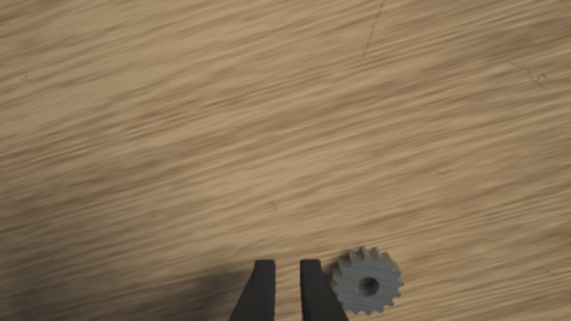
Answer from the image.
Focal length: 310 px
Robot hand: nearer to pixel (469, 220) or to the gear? gear
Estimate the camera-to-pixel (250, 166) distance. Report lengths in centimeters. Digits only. 11.8
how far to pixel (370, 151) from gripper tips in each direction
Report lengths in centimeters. right 3.1, up 3.5 and forward 2.5
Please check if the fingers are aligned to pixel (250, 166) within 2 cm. no
